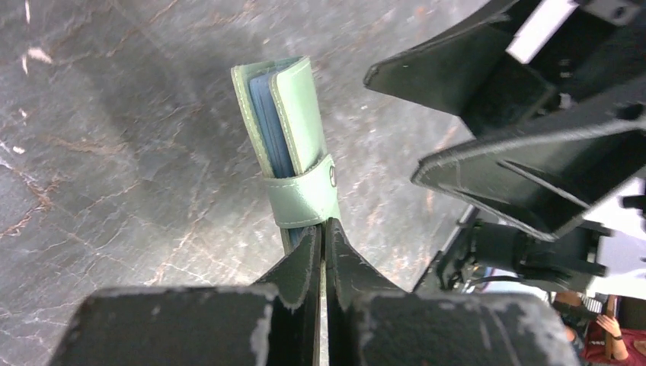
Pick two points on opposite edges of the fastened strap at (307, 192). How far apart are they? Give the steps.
True size ≈ 2.8 cm
Edges: (270, 203), (335, 185)
Apparent size = √((335 - 270)² + (203 - 185)²) = 67 px
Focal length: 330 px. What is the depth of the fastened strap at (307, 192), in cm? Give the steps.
Depth = focal length × true size / apparent size = 330 × 2.8 / 67 = 13.8 cm
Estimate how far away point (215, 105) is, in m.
0.200
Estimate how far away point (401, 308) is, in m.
0.033
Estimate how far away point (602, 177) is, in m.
0.142
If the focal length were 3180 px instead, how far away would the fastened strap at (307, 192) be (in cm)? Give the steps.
Depth = focal length × true size / apparent size = 3180 × 2.8 / 67 = 132.9 cm
